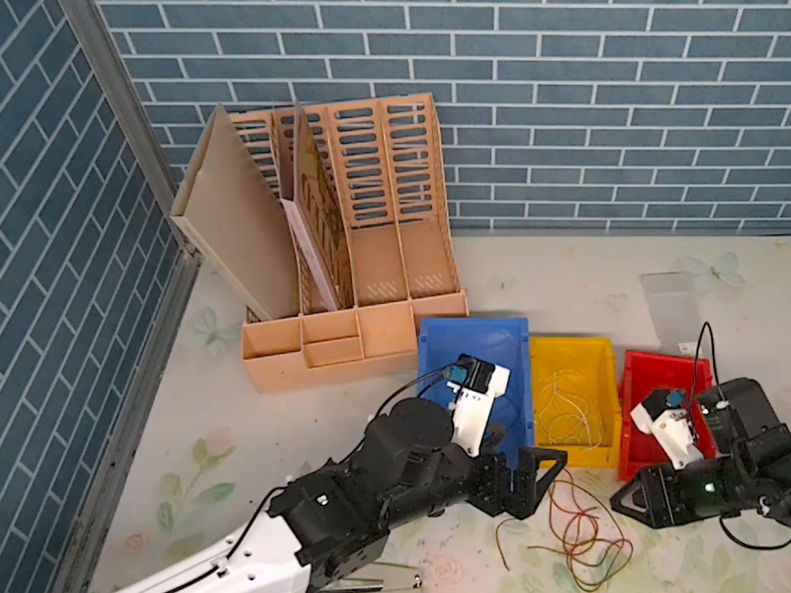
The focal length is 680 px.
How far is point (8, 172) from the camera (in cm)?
80.3
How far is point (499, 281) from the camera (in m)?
1.167
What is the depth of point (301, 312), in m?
1.001
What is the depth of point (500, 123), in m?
1.095
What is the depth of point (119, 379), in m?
1.044
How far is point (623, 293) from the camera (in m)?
1.152
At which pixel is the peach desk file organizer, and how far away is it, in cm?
(380, 168), 111.6 cm
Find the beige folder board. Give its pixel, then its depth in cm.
(226, 196), 99.0 cm
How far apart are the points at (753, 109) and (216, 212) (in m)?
0.837
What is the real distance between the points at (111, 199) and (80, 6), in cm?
27.4
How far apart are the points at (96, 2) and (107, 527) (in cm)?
70.9
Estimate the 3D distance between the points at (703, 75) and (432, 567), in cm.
79.8
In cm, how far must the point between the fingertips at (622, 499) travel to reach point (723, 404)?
21.2
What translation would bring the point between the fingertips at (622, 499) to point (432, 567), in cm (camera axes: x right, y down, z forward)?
-23.2, 9.8, 4.3
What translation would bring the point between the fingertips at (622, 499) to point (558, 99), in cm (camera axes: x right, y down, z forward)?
-5.2, -54.8, 23.8
